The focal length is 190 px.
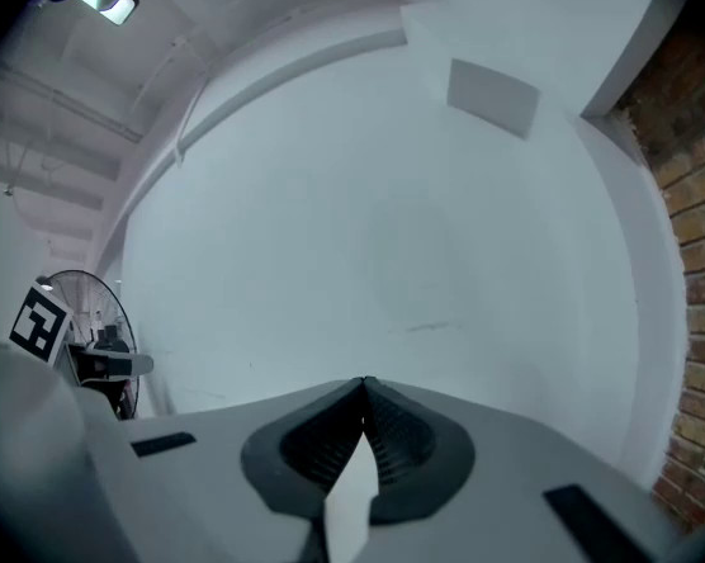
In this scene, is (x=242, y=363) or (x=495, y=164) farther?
(x=242, y=363)

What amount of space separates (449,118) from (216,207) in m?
0.763

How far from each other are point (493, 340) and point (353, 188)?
0.445m

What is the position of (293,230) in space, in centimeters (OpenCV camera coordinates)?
(-14.7, -12.7, 45.9)

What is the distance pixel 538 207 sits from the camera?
0.293 metres

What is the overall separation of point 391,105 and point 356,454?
0.900 meters

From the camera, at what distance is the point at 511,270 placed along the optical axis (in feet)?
1.002

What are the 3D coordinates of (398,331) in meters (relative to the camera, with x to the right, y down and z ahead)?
(0.091, 0.099, 0.363)

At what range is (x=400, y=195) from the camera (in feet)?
1.275

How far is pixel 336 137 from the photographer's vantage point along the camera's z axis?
1.489ft

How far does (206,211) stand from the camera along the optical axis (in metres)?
0.590

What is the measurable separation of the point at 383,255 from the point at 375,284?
62 millimetres

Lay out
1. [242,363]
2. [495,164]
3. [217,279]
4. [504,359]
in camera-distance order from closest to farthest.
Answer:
[504,359] → [495,164] → [242,363] → [217,279]

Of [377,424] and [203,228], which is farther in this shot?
[203,228]

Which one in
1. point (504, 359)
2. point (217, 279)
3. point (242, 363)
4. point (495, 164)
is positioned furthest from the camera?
point (217, 279)

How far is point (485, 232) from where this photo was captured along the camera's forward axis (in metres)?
0.329

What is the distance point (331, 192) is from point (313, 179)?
71mm

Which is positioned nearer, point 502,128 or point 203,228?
point 502,128

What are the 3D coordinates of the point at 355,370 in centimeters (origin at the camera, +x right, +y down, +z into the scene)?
(0.5, 18.7, 37.9)

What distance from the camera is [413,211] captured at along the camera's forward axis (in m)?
0.376

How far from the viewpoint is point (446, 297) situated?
1.120 feet

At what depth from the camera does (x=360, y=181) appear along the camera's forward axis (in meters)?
0.419

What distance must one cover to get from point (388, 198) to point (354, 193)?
0.082 meters
